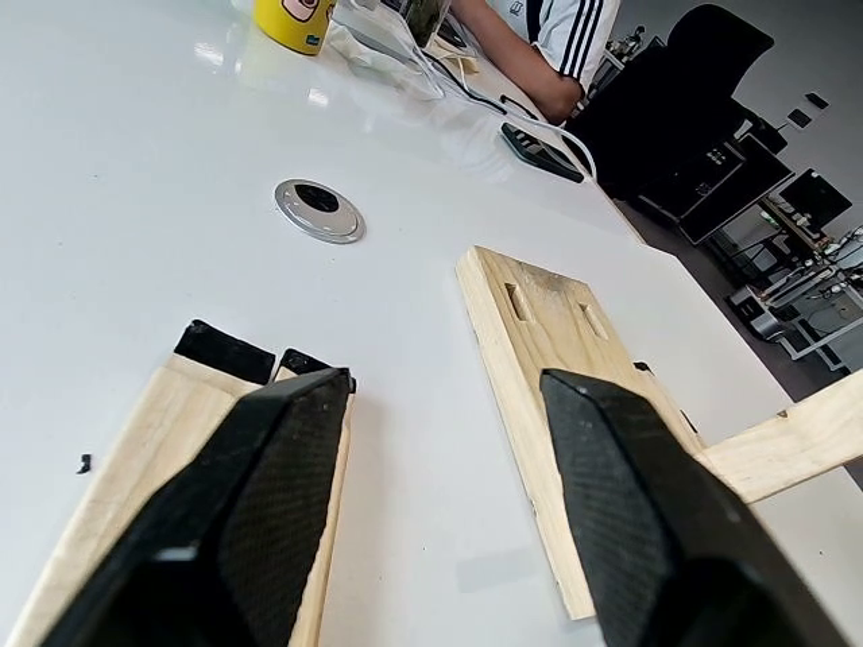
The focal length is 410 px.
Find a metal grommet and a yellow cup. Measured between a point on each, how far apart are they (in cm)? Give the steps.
Metal grommet: at (321, 212), depth ~ 26.8 cm
Yellow cup: at (294, 23), depth ~ 40.1 cm
Difference in the image plane ~ 24.0 cm
Depth difference = 40.1 - 26.8 = 13.3 cm
Straight-line distance = sqrt(difference in the image plane**2 + depth difference**2) = sqrt(24.0**2 + 13.3**2) = 27.4 cm
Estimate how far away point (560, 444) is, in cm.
8.8
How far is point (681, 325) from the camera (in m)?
0.508
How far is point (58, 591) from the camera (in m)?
0.110
